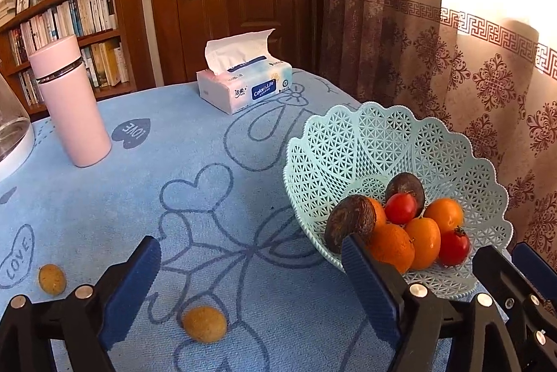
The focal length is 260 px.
If the wrist camera were aimed at the tissue pack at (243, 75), which way should it pan to aim at the dark brown round fruit at (353, 215), left or right? Right
If a laser pointer held at the pink flask put its dot on the tissue pack, in which direction across the image was it shining, right or left? Right
If the pink flask is ranked as less distant from the camera than the tissue pack, is that ranking correct or wrong? Correct
If the robot clears objects from right to left in the image, which does it pick first, the dark brown round fruit at (353, 215) or the pink flask? The dark brown round fruit
Which fits the blank to make this false, closer to or farther from: 'the tissue pack is ___ the camera than the dark brown round fruit at (353, 215)'? Closer to
